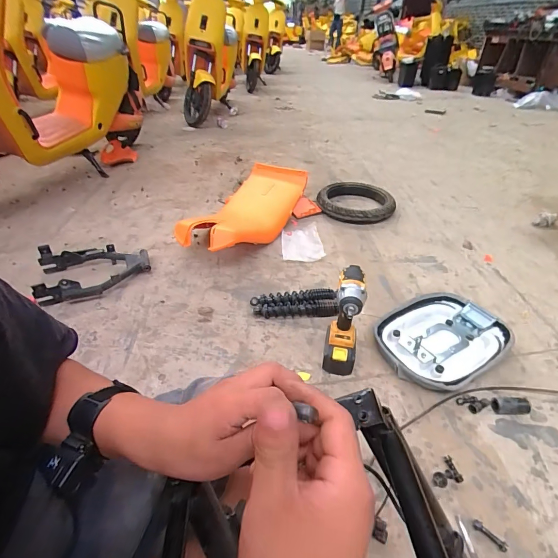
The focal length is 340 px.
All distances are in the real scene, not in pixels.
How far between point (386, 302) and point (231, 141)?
1.83m

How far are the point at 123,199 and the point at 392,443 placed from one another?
1679 mm

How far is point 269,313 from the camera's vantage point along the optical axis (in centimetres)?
102.8

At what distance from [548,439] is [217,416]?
832 millimetres

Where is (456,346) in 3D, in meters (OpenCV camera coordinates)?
(0.491, 0.187, 0.938)

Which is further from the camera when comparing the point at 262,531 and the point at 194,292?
the point at 194,292

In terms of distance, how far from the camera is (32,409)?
13.80 inches

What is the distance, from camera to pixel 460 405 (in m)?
0.81

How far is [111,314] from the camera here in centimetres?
101.1

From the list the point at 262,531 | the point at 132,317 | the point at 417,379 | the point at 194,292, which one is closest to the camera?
the point at 262,531

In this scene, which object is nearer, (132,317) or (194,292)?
(132,317)

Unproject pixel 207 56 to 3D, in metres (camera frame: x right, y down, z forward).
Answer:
(-0.509, -1.586, 2.414)

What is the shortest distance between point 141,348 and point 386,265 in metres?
0.89

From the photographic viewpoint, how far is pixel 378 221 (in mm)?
1541

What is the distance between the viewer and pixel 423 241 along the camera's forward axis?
1429 millimetres

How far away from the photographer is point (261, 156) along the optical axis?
220.5 cm

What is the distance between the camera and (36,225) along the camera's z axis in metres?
1.38

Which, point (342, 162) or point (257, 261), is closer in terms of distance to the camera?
point (257, 261)

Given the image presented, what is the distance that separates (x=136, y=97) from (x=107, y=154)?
0.38 metres

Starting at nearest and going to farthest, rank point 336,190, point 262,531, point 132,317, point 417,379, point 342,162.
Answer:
point 262,531, point 417,379, point 132,317, point 336,190, point 342,162

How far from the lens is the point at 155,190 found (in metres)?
1.74

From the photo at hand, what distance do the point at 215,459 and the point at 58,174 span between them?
2.04 metres

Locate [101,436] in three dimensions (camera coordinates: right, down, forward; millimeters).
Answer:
(-171, 152, 327)
